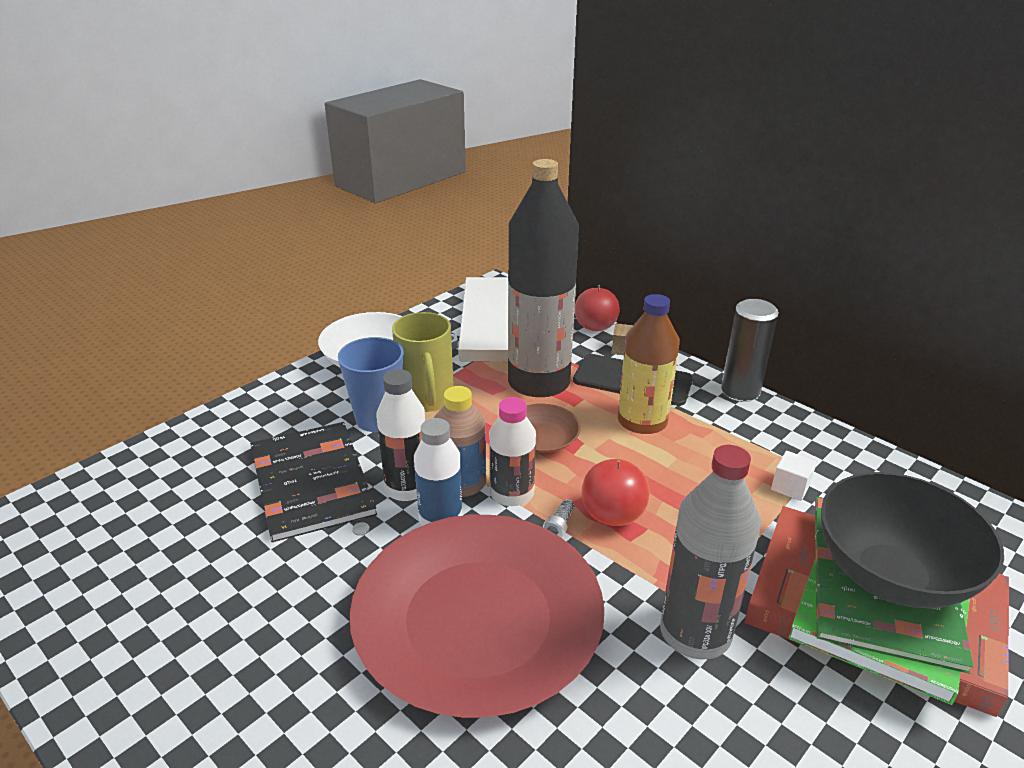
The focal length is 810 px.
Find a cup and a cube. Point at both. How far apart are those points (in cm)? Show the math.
Cup: at (368, 382), depth ≈ 98.0 cm
Cube: at (793, 475), depth ≈ 92.3 cm
Gap in the image plane ≈ 50.7 cm
Depth gap = 98.0 - 92.3 = 5.7 cm
Distance = √(gap in the image plane² + depth gap²) = √(50.7² + 5.7²) = 51.0 cm
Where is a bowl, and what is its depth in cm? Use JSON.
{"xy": [552, 426], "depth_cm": 104.2}
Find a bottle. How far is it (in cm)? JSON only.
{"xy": [399, 434], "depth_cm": 87.7}
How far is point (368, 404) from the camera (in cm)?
100.5
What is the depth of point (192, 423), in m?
1.050
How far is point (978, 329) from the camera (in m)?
1.089
